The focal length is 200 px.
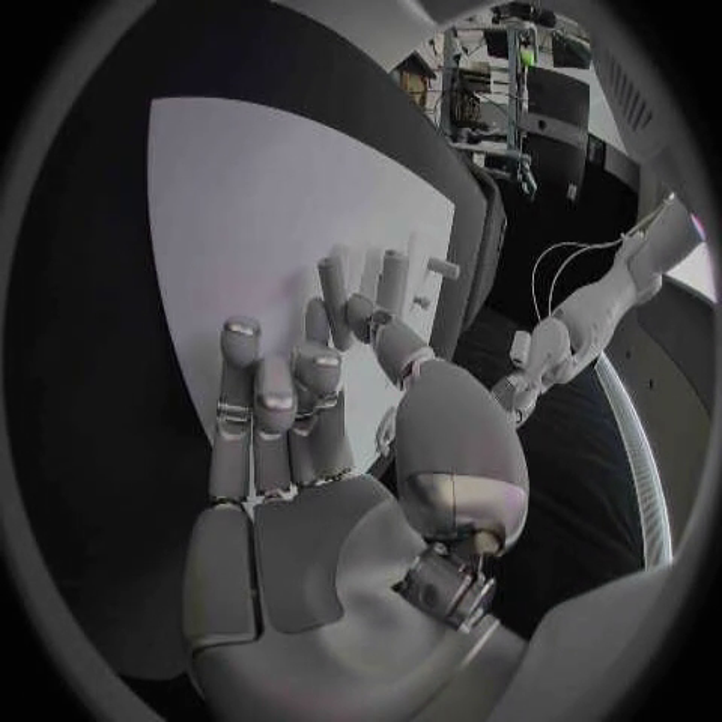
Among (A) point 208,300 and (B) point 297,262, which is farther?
(B) point 297,262

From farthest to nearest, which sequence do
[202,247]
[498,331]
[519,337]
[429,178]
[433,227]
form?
[498,331]
[519,337]
[433,227]
[429,178]
[202,247]

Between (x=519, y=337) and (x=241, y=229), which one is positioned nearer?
(x=241, y=229)

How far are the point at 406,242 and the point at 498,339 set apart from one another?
257.8 cm

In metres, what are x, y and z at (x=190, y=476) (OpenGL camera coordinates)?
(-0.115, -0.065, -0.102)

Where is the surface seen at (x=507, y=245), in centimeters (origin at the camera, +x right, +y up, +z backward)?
(227.6, 136.2, -233.7)

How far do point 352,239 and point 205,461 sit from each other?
168 mm

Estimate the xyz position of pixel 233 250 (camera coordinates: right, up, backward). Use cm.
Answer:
(-6.2, 4.5, -8.6)

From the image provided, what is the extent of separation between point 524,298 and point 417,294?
11.035ft

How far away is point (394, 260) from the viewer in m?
0.150

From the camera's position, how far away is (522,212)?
1993 millimetres

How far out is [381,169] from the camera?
138 mm

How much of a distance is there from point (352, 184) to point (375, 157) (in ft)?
0.109

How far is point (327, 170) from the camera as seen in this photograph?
0.350 feet

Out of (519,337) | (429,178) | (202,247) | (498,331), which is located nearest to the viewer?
(202,247)

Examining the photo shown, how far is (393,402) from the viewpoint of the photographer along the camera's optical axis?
1.077 feet

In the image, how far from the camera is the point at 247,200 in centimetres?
8.1

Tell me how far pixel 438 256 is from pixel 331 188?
0.220 meters

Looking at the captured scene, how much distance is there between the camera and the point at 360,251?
153mm

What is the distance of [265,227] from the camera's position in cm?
9.4

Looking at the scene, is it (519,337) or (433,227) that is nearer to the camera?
(433,227)

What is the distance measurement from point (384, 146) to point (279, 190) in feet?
0.345

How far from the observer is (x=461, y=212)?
32.0 cm
